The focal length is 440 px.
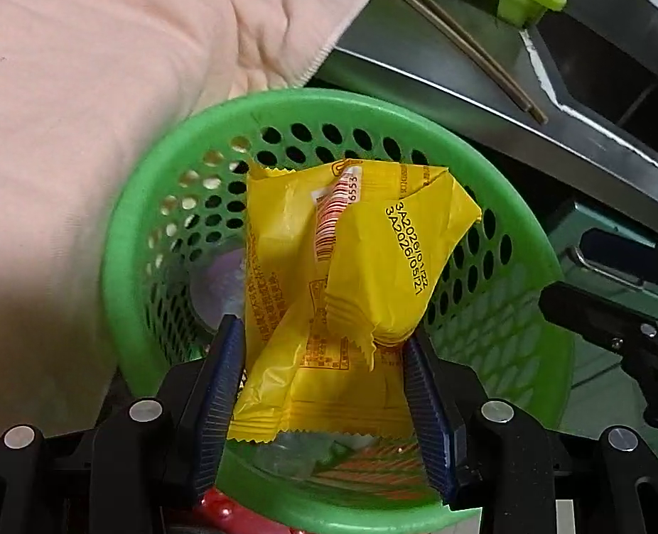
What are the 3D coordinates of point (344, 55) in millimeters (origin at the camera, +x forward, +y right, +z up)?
(277, 11, 145)

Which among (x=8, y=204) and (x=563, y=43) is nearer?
(x=8, y=204)

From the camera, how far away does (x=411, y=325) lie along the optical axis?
0.109 metres

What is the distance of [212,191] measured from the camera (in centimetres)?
28.6

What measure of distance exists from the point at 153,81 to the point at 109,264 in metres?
0.096

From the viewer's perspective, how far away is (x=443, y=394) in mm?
88

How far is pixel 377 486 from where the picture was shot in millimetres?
227

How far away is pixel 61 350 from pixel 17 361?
0.029 m

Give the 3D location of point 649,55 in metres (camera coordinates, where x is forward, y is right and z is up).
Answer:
(0.618, 0.640, 0.394)

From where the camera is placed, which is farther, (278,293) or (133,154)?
(133,154)

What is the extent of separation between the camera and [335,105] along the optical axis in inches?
11.31

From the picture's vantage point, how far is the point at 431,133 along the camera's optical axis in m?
0.299

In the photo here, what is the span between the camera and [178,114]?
8.68 inches

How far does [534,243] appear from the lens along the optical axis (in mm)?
276

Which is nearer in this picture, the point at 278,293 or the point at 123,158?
the point at 278,293

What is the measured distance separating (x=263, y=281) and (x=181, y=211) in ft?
0.508

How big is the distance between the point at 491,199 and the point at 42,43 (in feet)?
1.015

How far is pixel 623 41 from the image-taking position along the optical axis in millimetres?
616

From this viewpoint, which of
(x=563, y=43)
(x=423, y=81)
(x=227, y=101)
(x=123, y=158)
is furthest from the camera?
(x=563, y=43)

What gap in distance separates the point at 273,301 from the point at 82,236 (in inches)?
3.73

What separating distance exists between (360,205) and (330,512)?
0.393ft

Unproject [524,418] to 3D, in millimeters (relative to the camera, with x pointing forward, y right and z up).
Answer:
(77, 38, -31)

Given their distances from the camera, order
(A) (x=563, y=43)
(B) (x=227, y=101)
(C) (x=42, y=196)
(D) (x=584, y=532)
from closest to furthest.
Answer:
(D) (x=584, y=532) < (C) (x=42, y=196) < (B) (x=227, y=101) < (A) (x=563, y=43)
